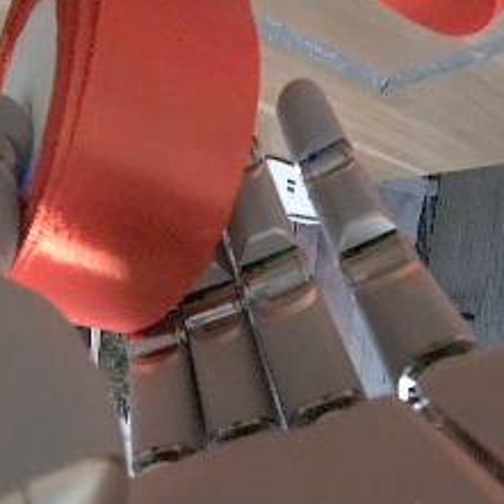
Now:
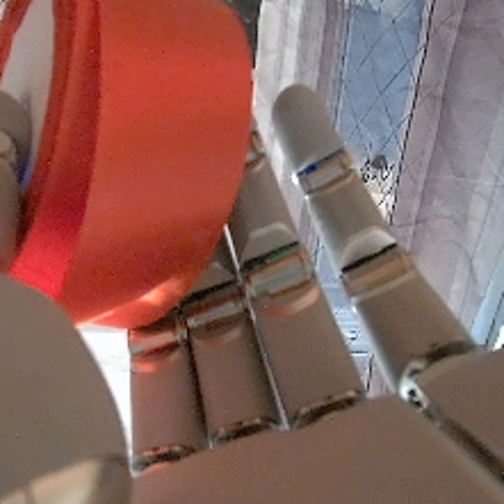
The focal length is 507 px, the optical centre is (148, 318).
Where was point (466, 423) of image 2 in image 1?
on the gripper
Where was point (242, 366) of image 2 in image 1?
moved
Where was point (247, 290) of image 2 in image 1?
moved
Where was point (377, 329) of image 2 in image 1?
on the gripper
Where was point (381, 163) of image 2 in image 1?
hidden
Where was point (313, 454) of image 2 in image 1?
on the gripper
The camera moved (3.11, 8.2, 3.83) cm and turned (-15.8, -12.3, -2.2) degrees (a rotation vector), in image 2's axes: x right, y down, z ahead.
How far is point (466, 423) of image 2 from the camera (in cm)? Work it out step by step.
Match in image 1: it moves with the camera, so can't triangulate
Estimated depth: about 6.8 cm
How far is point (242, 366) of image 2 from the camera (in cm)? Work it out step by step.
Match in image 1: it moved, so can't triangulate
Estimated depth: about 11.3 cm
